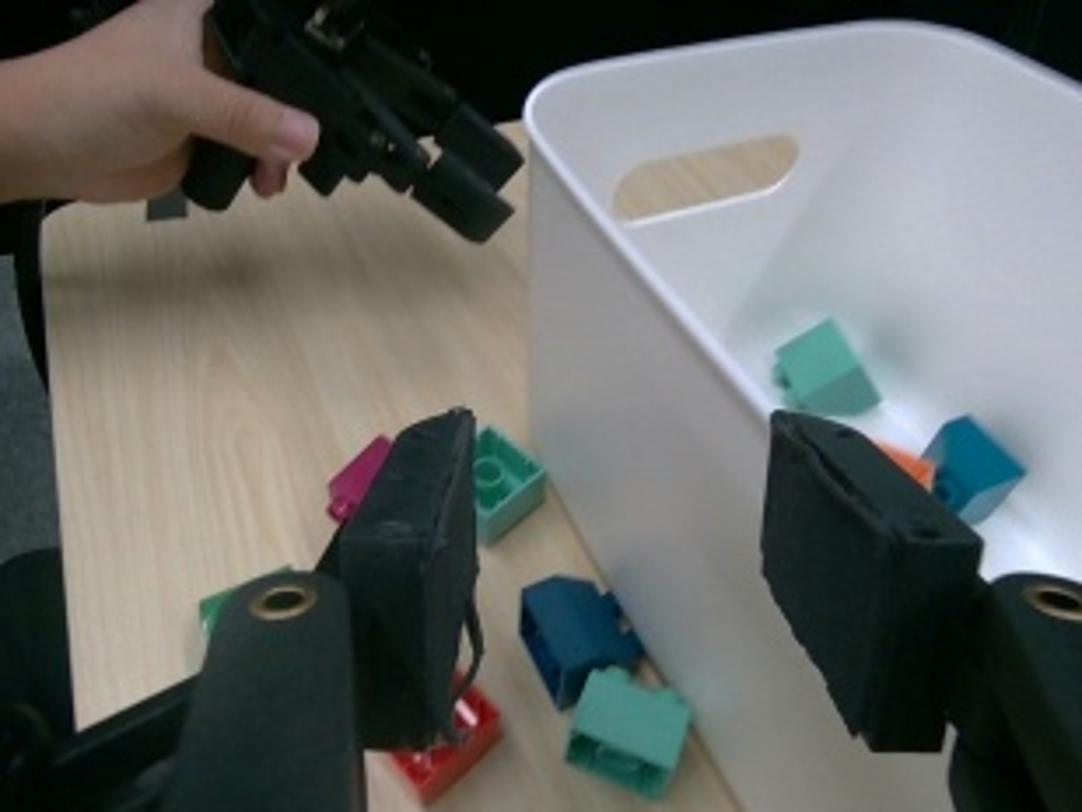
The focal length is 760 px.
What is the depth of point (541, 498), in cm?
29.8
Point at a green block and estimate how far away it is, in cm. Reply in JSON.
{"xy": [632, 719], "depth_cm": 21.8}
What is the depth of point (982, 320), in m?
0.296
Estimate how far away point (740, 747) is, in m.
0.209
